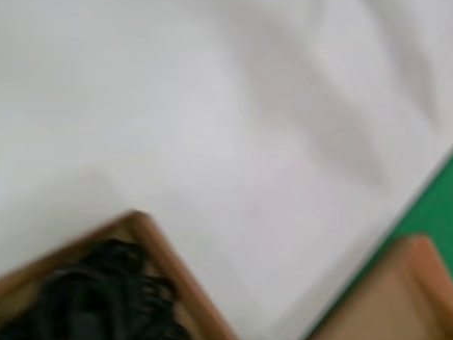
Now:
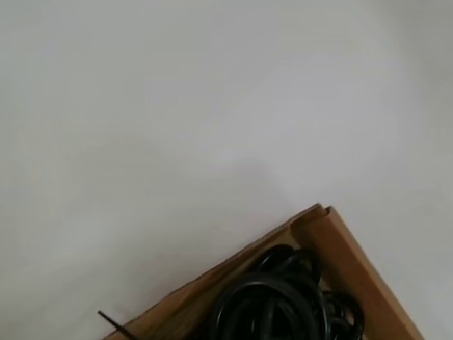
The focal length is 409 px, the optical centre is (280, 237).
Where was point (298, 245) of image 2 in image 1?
[131, 239]
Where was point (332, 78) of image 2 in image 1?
[172, 99]
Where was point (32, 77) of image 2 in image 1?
out of view
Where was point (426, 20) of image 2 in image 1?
[264, 52]
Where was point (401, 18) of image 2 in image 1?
[241, 49]
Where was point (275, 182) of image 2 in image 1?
[112, 186]
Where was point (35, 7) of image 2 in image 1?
out of view
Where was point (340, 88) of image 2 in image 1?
[178, 108]
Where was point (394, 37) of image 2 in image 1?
[233, 66]
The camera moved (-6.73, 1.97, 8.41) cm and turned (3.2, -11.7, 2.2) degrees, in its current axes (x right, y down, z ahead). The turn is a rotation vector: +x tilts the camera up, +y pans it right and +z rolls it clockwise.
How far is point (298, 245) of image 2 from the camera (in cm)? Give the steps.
Same point in image 1: (131, 239)
Lens distortion: small
Without the rotation = (131, 239) rotated by (-3.2, 11.7, -2.2) degrees = (221, 265)
Shift in x = 221 − 298 = -77 px
Pixels from centre = 221 − 280 = -59 px
Depth = (focal length × move right − pixels from centre × move ahead) / shift = (409 × (-6.73) − (-59) × 8.41) / (-77) = (-2752.57 − (-496.19)) / (-77) = -2256.38 / (-77) = 29.3 cm
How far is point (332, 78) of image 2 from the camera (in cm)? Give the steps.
Same point in image 1: (172, 99)
Lens distortion: small
Without the rotation = (172, 99) rotated by (-3.2, 11.7, -2.2) degrees = (254, 131)
Shift in x = 254 − 332 = -78 px
Pixels from centre = 254 − 280 = -26 px
Depth = (focal length × move right − pixels from centre × move ahead) / shift = (409 × (-6.73) − (-26) × 8.41) / (-78) = (-2752.57 − (-218.66)) / (-78) = -2533.91 / (-78) = 32.5 cm
